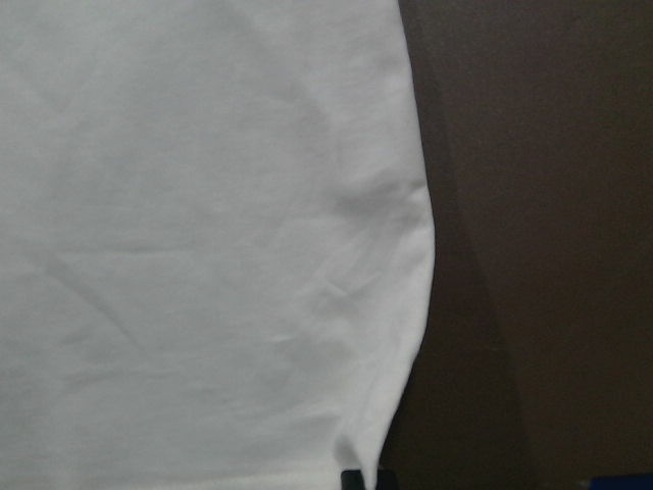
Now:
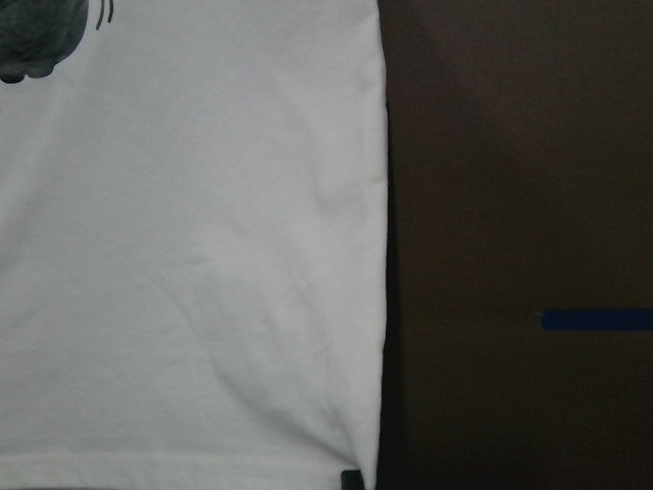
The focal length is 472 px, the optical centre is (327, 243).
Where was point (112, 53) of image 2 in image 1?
out of view
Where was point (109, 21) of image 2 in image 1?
out of view
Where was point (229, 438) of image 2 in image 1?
out of view
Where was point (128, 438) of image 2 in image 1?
out of view
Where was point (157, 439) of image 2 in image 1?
out of view
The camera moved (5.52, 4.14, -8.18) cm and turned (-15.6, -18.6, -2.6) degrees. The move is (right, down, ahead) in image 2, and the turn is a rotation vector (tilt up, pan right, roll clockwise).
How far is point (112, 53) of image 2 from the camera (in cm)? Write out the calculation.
Match in image 1: out of view, so can't triangulate
Depth ≈ 30.0 cm
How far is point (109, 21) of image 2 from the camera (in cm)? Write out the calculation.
Match in image 1: out of view, so can't triangulate
Depth ≈ 30.0 cm
